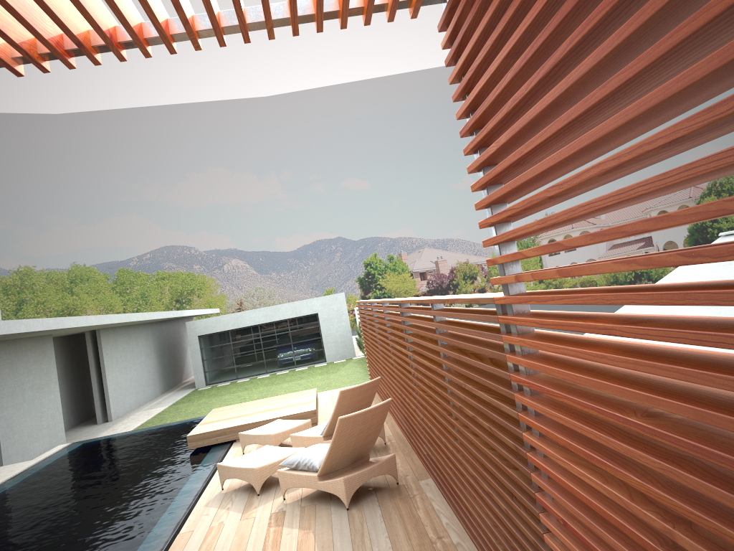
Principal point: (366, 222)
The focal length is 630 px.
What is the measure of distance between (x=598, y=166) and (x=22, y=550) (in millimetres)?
7063

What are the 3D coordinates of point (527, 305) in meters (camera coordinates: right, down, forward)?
(0.69, 0.36, 2.73)

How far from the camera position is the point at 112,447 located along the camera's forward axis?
1148 cm

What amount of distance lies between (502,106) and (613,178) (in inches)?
30.8

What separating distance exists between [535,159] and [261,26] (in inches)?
53.9

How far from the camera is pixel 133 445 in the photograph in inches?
443

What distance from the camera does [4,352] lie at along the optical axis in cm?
1431

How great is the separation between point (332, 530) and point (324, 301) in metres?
22.1

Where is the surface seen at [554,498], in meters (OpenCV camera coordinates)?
(0.78, 1.15, 2.63)

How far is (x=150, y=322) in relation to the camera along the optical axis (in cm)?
2659

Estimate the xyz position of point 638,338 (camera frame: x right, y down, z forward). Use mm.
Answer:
(682, 291, 1592)

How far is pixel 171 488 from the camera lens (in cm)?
768

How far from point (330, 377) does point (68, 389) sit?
8.67m

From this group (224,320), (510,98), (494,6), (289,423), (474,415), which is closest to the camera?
(494,6)

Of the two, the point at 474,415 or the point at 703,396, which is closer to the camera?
the point at 703,396

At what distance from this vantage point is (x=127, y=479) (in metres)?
8.61

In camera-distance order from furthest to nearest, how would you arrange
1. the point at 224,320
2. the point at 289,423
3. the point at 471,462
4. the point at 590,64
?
the point at 224,320
the point at 289,423
the point at 471,462
the point at 590,64

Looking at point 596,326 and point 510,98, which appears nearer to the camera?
point 596,326

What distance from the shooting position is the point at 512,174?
2.57 m

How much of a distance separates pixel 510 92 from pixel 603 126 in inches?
30.4

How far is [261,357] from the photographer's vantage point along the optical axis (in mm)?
26889

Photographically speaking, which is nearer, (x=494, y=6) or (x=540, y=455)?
(x=494, y=6)

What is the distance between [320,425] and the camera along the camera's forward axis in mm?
8318
